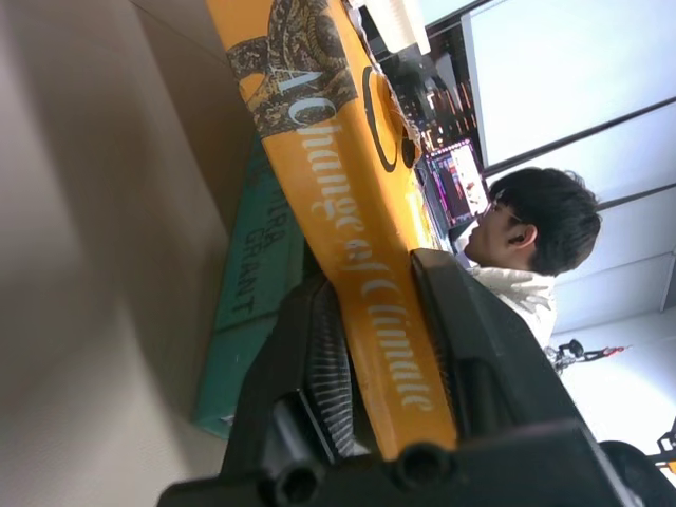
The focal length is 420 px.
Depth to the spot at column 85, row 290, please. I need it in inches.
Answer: 4.5in
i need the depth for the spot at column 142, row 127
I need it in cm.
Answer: 15.2cm
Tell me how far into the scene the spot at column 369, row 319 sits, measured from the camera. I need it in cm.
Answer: 9.9cm
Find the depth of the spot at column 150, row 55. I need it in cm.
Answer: 16.5cm
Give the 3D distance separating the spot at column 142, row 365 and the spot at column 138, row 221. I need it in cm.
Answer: 4.8cm
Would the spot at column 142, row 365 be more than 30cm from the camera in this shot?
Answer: No
